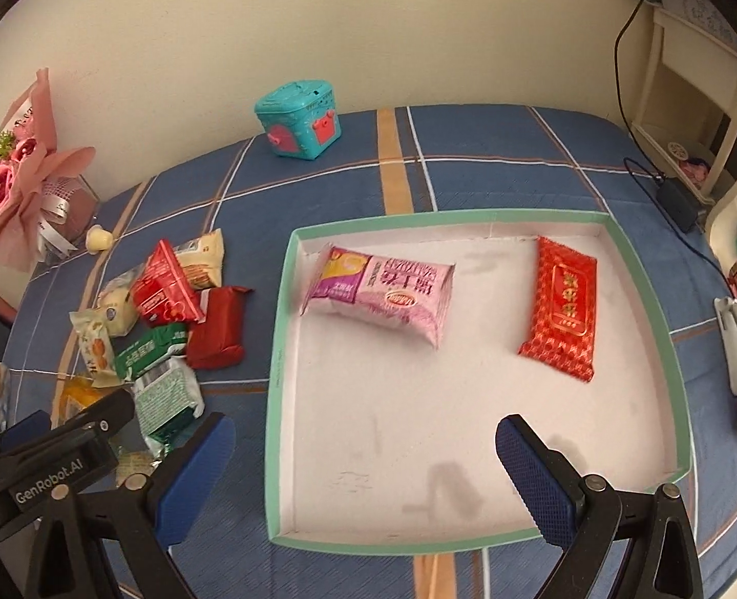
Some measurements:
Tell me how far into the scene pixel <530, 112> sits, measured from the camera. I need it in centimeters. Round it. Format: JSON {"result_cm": 37}
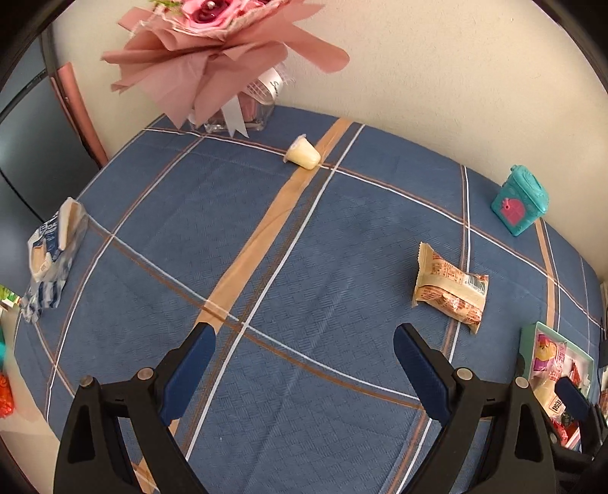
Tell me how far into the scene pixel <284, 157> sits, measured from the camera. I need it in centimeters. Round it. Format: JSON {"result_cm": 28}
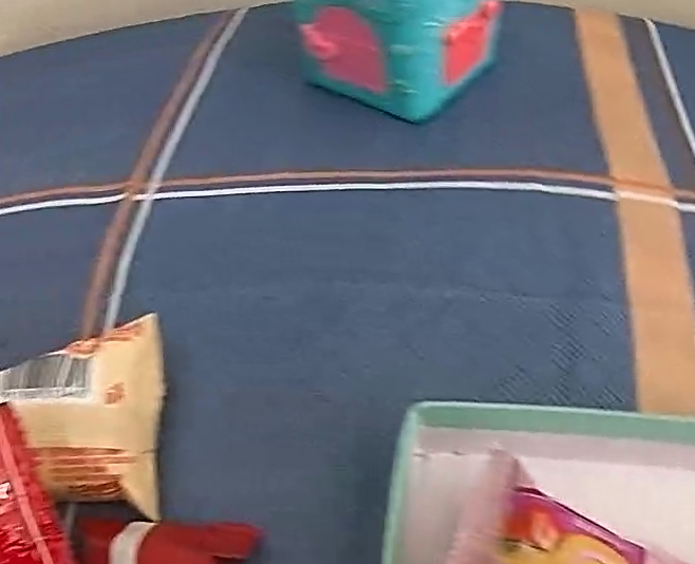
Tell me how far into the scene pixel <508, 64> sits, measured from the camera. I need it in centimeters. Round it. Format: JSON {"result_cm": 31}
